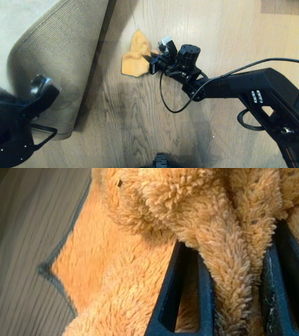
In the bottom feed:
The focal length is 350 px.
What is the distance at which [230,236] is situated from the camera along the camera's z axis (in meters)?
0.091

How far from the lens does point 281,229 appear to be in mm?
99

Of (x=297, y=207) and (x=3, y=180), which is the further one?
(x=3, y=180)

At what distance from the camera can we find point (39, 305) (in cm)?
15.9

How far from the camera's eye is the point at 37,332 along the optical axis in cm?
16.1

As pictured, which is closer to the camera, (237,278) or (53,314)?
(237,278)

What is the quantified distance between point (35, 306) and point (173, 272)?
0.089 metres

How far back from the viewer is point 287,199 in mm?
98

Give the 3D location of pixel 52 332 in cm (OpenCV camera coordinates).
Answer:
(-3.9, 3.3, 15.5)

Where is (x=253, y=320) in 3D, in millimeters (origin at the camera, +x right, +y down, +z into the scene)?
(31, 20, 101)

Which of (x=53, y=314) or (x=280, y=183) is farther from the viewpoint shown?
(x=53, y=314)

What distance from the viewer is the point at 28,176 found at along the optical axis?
0.174 meters

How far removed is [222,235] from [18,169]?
0.420ft

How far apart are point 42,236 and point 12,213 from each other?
3.1cm

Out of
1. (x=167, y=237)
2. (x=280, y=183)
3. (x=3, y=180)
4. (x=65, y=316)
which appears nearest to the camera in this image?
(x=280, y=183)

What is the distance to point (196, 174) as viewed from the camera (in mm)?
85

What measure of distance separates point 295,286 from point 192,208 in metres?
0.035

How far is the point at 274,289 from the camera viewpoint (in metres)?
0.085

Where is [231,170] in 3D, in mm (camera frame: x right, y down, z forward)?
(21, -21, 88)

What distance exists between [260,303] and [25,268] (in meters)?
0.113

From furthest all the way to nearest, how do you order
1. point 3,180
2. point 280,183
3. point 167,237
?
point 3,180
point 167,237
point 280,183

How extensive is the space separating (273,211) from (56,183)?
10.6 cm

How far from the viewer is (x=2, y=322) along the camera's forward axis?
0.597 feet
